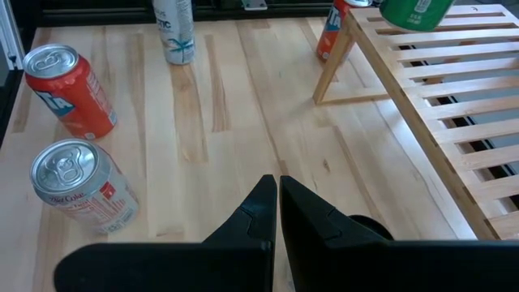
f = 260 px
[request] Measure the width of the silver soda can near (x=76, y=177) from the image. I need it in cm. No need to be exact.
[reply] 7 cm
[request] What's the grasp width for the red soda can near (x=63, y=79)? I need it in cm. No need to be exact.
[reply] 7 cm
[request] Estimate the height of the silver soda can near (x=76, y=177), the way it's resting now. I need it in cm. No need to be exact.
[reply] 12 cm
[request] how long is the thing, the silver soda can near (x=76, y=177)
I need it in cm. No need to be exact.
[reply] 12 cm
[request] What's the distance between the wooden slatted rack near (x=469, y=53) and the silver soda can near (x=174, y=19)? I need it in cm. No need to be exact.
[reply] 40 cm
